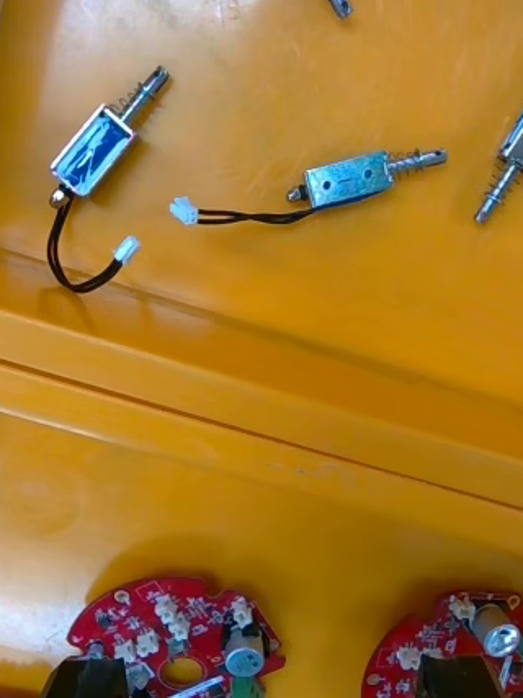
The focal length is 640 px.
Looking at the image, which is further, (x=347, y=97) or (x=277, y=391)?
(x=347, y=97)

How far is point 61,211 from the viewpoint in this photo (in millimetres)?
238

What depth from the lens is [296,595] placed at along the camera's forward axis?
276 mm

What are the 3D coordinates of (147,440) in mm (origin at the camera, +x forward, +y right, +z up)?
(195, -34, -28)

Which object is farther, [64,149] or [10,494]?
[10,494]

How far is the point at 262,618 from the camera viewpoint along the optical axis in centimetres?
26.9

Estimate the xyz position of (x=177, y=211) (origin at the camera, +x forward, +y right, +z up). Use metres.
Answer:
(0.241, -0.031, 0.051)

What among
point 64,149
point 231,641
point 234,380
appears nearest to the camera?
point 234,380

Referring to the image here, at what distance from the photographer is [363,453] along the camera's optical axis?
7.69 inches

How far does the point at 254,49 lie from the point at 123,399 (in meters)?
0.13

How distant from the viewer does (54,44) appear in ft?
0.76

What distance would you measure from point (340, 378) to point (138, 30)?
141 millimetres

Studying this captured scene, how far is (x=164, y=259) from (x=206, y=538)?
0.387 feet

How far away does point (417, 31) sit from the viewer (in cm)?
22.8

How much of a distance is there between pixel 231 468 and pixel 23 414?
0.07 meters

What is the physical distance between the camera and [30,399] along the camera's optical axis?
19.3 cm

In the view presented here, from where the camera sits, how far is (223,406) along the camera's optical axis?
0.632 ft

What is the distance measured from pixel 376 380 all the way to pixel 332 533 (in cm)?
7.6

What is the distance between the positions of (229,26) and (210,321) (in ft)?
0.34

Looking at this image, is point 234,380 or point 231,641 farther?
point 231,641

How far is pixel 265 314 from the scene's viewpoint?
0.823 ft

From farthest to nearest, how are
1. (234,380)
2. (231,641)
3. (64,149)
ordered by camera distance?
1. (231,641)
2. (64,149)
3. (234,380)

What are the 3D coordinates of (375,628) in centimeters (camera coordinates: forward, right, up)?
(27.9, 5.1, -12.5)
